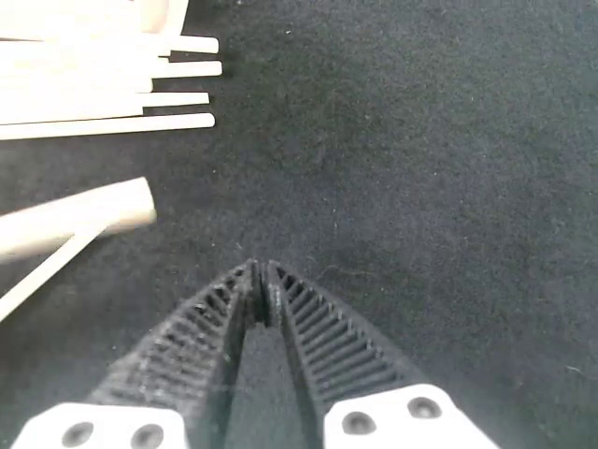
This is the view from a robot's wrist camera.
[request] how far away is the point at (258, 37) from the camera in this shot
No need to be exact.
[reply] 20 cm
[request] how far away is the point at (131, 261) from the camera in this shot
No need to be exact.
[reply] 17 cm
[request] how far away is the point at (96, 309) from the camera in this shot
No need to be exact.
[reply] 16 cm
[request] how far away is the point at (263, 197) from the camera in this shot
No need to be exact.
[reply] 18 cm
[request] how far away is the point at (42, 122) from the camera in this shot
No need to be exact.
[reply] 18 cm
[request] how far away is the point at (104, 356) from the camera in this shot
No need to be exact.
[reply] 16 cm
